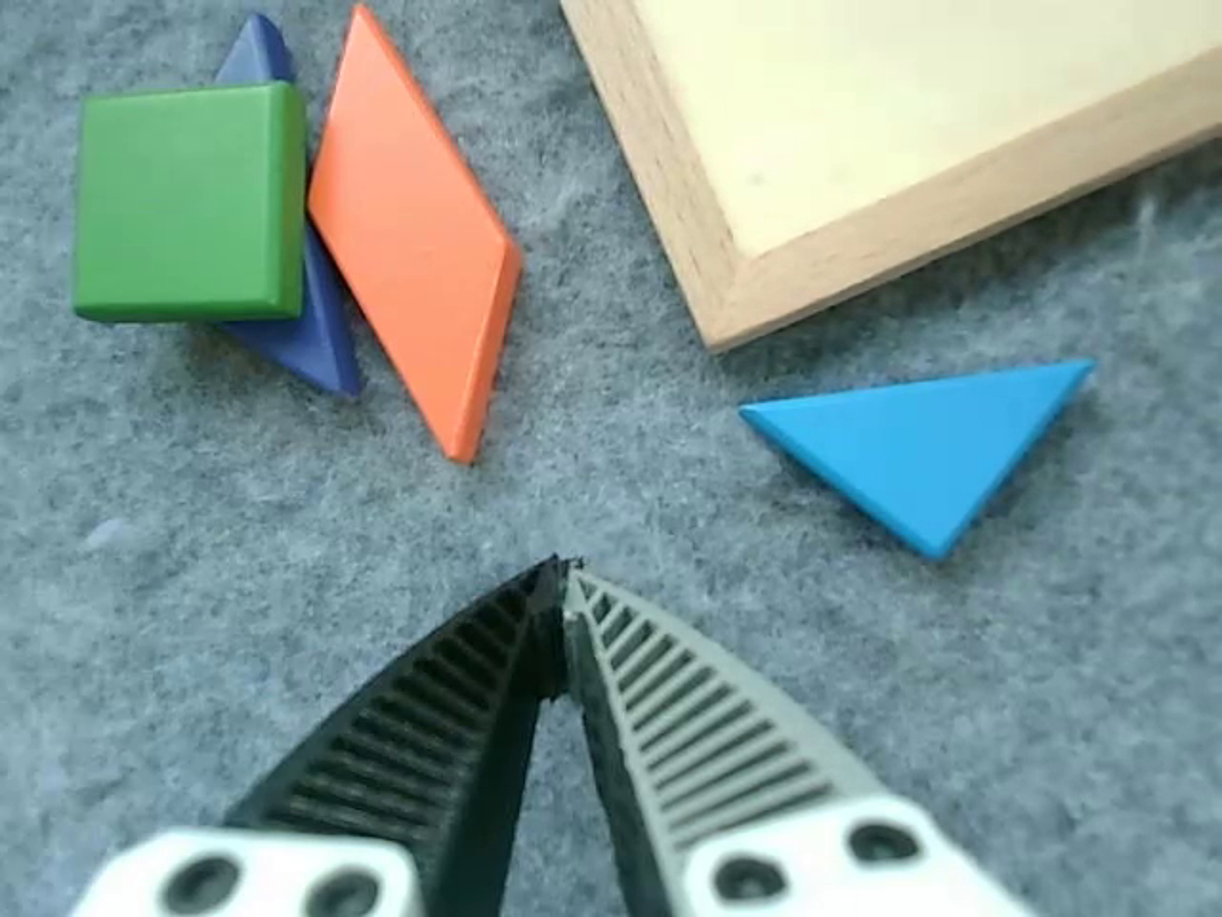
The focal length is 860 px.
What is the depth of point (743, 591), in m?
0.124
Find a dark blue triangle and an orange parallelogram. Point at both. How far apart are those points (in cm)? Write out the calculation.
Dark blue triangle: pixel (316, 335), depth ≈ 13.2 cm
Orange parallelogram: pixel (411, 230), depth ≈ 12.9 cm
Offset across the image ≈ 2.2 cm
Depth offset = 13.2 - 12.9 = 0.3 cm
Distance = sqrt(offset across the image^2 + depth offset^2) = sqrt(2.2^2 + 0.3^2) = 2.2 cm
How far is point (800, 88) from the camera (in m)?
0.123
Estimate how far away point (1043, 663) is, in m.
0.116
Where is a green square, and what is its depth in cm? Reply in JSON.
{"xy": [188, 201], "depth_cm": 12.8}
